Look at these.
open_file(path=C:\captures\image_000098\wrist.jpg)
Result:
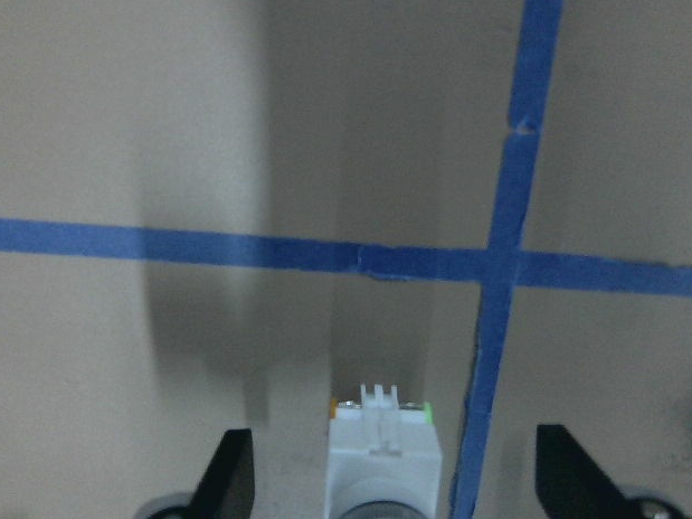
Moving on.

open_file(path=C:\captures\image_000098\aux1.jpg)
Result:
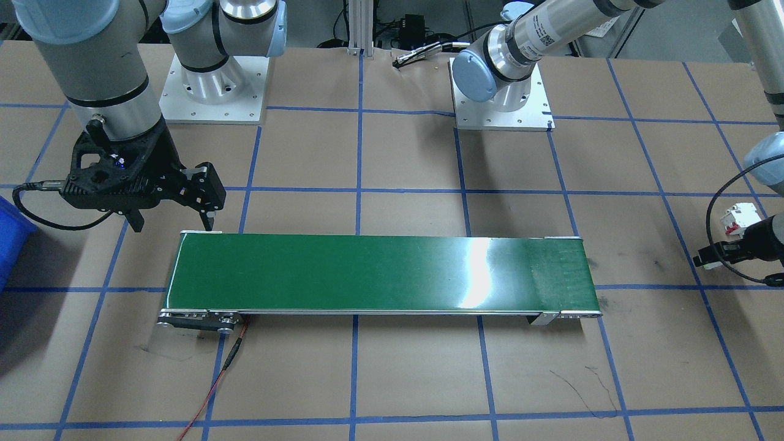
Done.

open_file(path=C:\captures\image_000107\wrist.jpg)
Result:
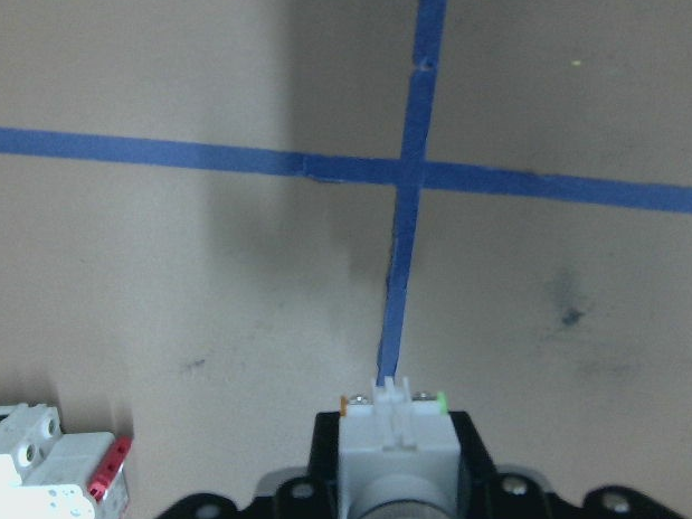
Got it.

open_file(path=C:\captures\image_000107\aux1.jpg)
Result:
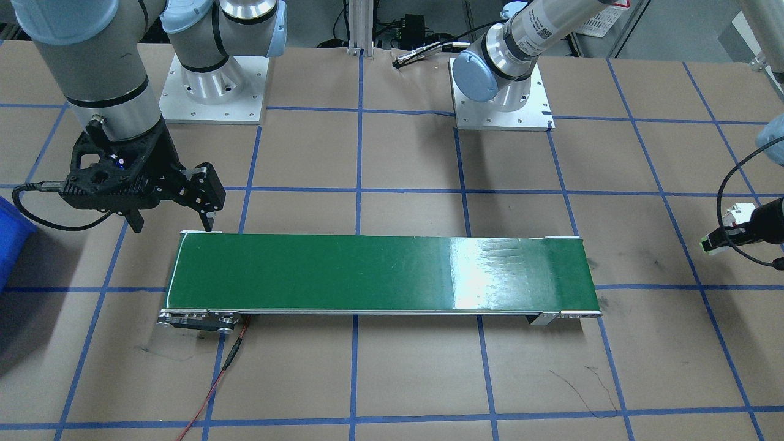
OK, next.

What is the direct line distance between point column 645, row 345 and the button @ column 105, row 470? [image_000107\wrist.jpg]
Around 24.4 centimetres.
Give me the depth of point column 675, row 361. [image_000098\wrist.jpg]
Roughly 16.4 centimetres from the viewpoint.
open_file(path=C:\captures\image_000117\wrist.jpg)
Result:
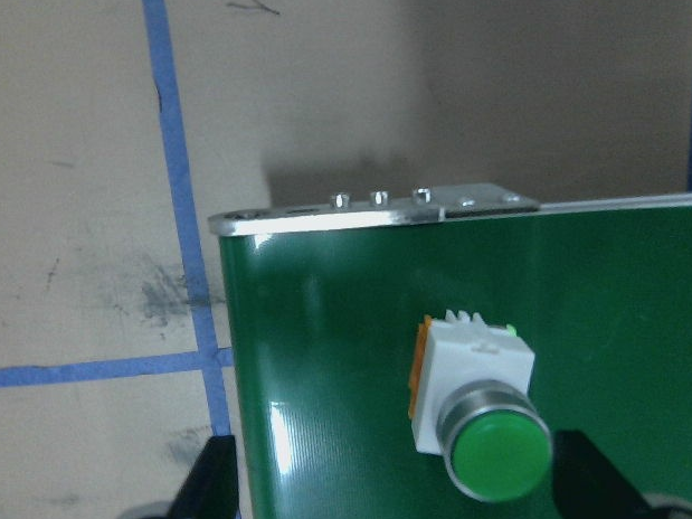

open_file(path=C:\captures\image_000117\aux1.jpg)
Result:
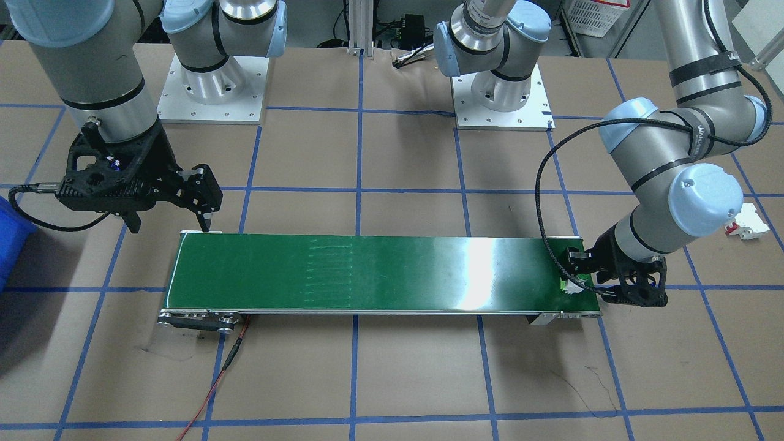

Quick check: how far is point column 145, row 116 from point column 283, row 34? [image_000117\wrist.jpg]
It's about 7.3 centimetres.
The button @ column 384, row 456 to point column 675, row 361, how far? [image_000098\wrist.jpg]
I get 10.3 centimetres.
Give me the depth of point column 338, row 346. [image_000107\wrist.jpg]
Roughly 23.0 centimetres from the viewpoint.
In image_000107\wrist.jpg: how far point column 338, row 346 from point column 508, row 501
Straight line: 12.8 centimetres.
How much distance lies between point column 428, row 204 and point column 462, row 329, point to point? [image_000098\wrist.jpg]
Around 4.1 centimetres, point to point.
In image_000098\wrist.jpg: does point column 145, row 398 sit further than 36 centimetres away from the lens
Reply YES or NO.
NO
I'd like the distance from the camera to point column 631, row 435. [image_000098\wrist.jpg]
I'd say 17.2 centimetres.
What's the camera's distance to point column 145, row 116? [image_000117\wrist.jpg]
Depth: 23.7 centimetres.
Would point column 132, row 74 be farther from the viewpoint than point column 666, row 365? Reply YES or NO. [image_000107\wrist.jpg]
NO
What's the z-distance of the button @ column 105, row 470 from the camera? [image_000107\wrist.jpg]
It's 22.1 centimetres away.
